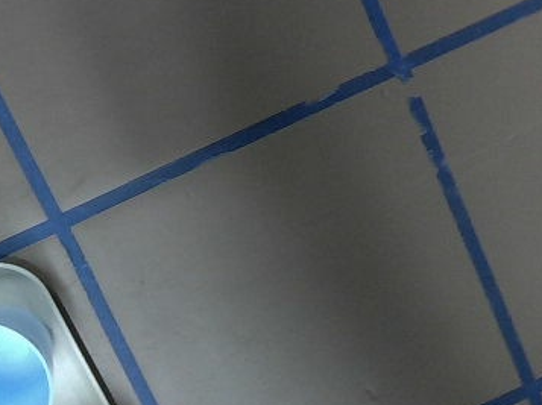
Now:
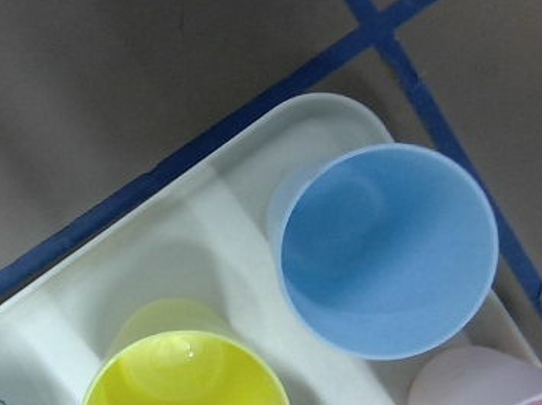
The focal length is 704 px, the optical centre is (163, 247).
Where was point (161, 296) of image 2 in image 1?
out of view
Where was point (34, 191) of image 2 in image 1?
out of view
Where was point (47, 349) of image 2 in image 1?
out of view
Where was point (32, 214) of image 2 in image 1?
out of view
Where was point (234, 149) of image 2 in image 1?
out of view
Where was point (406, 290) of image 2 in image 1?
out of view
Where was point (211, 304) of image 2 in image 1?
out of view
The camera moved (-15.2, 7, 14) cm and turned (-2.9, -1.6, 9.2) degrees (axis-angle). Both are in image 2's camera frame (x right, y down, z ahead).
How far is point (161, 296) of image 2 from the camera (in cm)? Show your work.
Match in image 1: out of view, so can't triangulate
Depth ≈ 32.8 cm
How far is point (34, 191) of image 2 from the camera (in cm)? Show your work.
Match in image 1: out of view, so can't triangulate
Depth ≈ 32.0 cm
